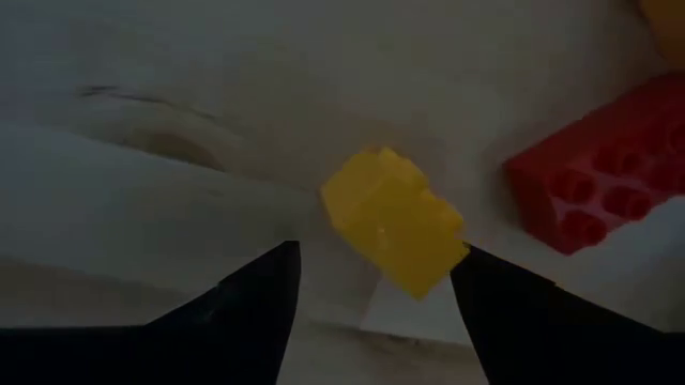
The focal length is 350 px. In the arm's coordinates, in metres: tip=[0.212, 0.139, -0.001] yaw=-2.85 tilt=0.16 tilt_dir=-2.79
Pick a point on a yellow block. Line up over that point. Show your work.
Yellow block: at (398, 224)
Where the gripper would land: (380, 252)
Error right in the image ≈ -0.002 m
Error up in the image ≈ 0.019 m
Image right, in the arm's axes = (cos(yaw), sin(yaw)) = (cos(-2.85), sin(-2.85)) = (-0.958, -0.287)
Image up, in the arm's axes = (-sin(yaw), cos(yaw)) = (0.287, -0.958)
Move = error right * image right + error up * image up = -0.002 * (-0.958, -0.287) + 0.019 * (0.287, -0.958) = (0.007, -0.018) m
Target = tip + move = (0.212, 0.139) + (0.007, -0.018) = (0.219, 0.121) m
Length of the move = sqrt(0.007^2 + (-0.018)^2) = 0.019 m
Lined up before the move (within 0.02 m)? 0.019 < 0.02, so yes
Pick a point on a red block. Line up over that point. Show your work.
Red block: at (591, 178)
Where the gripper would land: (380, 252)
Error right in the image ≈ 0.063 m
Error up in the image ≈ 0.024 m
Image right, in the arm's axes = (cos(yaw), sin(yaw)) = (cos(-2.85), sin(-2.85)) = (-0.958, -0.287)
Image up, in the arm's axes = (-sin(yaw), cos(yaw)) = (0.287, -0.958)
Move = error right * image right + error up * image up = 0.063 * (-0.958, -0.287) + 0.024 * (0.287, -0.958) = (-0.053, -0.041) m
Target = tip + move = (0.212, 0.139) + (-0.053, -0.041) = (0.159, 0.098) m
Length of the move = sqrt((-0.053)^2 + (-0.041)^2) = 0.067 m
Lined up before the move (within 0.02 m)? 0.067 >= 0.02, so no
